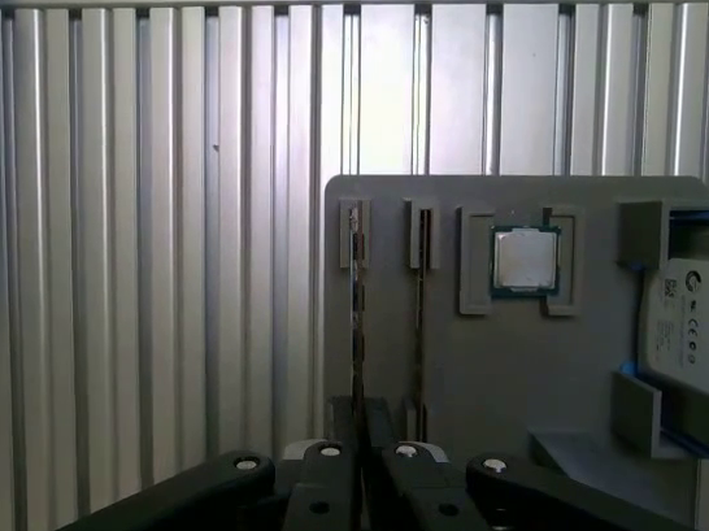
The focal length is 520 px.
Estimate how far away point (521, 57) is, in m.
0.281
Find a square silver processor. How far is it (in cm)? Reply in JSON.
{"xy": [522, 249], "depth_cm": 26.9}
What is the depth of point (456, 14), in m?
0.281
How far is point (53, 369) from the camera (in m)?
0.303
